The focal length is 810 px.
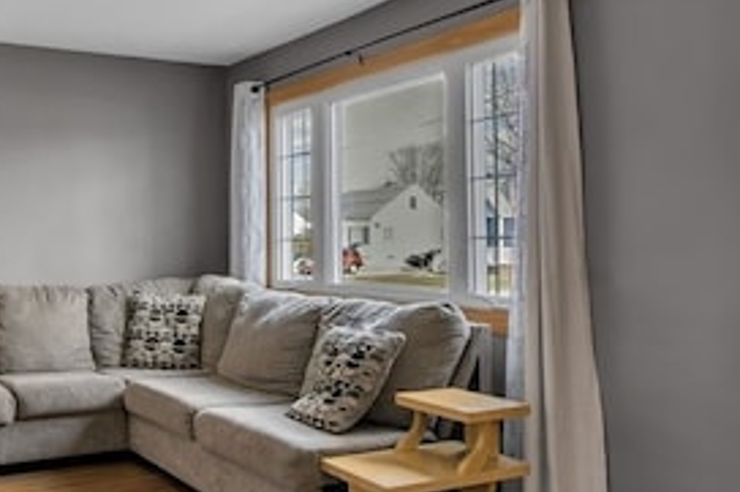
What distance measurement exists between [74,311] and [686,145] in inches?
123

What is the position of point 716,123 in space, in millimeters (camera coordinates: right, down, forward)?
(1033, -378, 2789)

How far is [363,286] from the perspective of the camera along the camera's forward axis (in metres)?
4.38

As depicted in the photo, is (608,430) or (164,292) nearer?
(608,430)

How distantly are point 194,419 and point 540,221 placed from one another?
158 cm

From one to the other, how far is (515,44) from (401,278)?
126cm

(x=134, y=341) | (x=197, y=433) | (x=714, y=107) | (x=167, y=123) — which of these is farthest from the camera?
(x=167, y=123)

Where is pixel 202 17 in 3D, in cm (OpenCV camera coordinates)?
(-90, -122, 424)

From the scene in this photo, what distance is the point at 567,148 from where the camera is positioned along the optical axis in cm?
313

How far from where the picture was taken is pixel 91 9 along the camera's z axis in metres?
3.96

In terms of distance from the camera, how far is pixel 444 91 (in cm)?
383

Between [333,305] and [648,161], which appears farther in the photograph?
[333,305]

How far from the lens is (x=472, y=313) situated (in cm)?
362

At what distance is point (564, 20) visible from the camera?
315cm

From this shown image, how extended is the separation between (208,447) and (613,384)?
5.03 feet

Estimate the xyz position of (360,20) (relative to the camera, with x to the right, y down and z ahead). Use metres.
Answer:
(-0.08, -1.17, 4.29)

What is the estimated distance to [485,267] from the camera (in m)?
3.65

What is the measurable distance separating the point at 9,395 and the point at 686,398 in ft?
9.28

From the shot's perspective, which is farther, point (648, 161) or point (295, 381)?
point (295, 381)

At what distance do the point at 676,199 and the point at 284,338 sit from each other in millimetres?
1731

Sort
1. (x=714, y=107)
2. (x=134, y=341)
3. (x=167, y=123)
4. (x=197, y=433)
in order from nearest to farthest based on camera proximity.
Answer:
(x=714, y=107) < (x=197, y=433) < (x=134, y=341) < (x=167, y=123)

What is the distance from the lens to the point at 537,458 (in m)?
3.06

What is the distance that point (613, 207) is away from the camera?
3.07m
